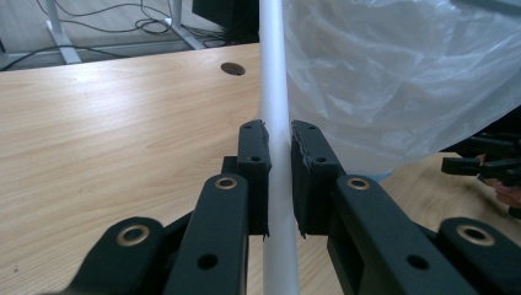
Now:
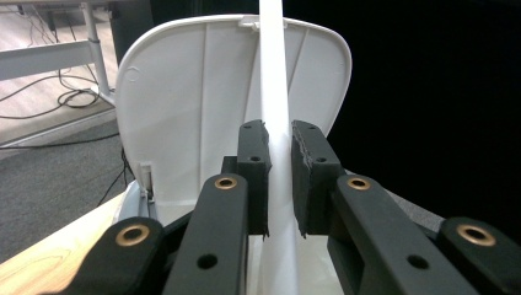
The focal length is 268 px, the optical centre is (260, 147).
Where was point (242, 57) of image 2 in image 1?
out of view
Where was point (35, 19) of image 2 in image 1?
out of view
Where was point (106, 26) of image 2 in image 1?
out of view
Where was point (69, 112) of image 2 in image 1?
[144, 35]
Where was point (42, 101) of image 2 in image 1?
[122, 21]
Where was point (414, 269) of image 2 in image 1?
on the gripper
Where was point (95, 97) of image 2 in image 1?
[166, 28]
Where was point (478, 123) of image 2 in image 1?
out of view
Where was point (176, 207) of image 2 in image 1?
out of view
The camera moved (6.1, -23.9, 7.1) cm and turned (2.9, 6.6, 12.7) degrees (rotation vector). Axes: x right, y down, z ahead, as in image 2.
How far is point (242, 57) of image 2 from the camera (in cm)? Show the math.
Match in image 1: out of view, so can't triangulate
Estimated depth ≈ 16.3 cm
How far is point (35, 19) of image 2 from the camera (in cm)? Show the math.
Match in image 1: out of view, so can't triangulate
Estimated depth ≈ 245.0 cm
